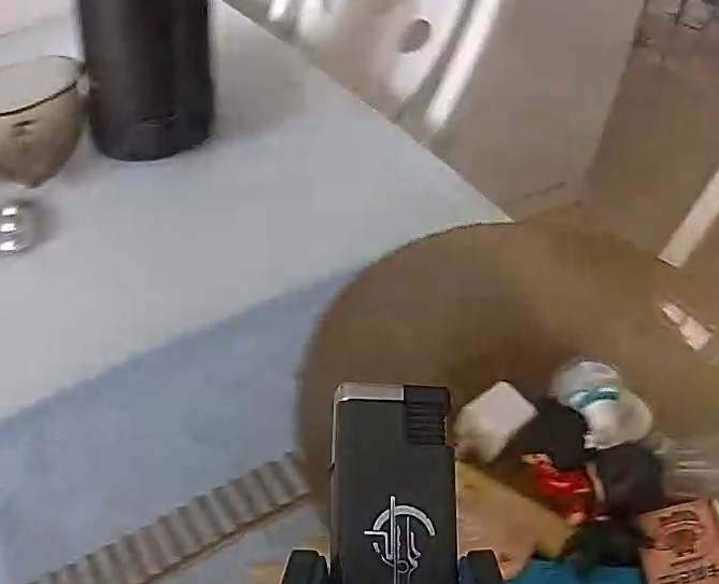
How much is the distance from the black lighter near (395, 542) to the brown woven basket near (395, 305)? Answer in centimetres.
22 centimetres.
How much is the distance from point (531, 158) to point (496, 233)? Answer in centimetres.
136 centimetres.
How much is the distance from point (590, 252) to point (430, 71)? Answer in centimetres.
37 centimetres.
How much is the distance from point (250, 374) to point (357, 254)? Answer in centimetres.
12 centimetres.
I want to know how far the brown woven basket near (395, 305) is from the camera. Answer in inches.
13 inches.
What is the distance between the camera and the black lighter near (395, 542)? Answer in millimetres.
112 millimetres.
